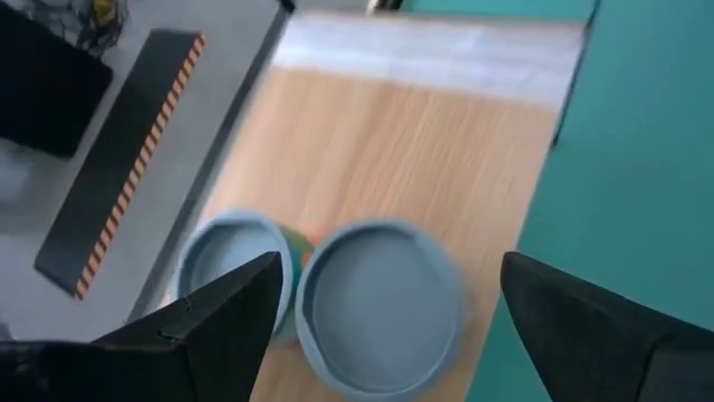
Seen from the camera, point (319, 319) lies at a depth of 140mm.
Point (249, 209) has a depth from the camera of 229mm.
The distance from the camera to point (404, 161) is 199mm.
